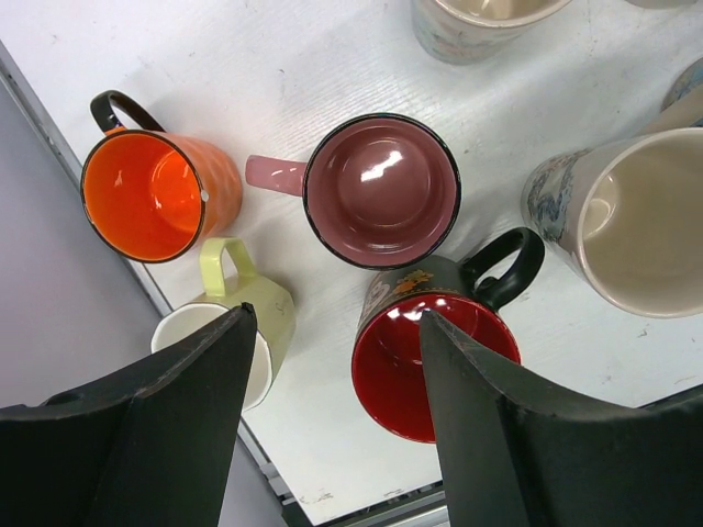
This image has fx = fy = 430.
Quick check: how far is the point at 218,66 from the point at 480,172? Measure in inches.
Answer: 8.9 inches
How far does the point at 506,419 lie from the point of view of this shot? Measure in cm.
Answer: 6.6 centimeters
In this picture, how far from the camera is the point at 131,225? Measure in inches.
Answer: 12.6 inches
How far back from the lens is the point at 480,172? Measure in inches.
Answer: 13.5 inches
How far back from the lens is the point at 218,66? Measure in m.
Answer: 0.342 meters
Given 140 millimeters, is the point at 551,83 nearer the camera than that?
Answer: No
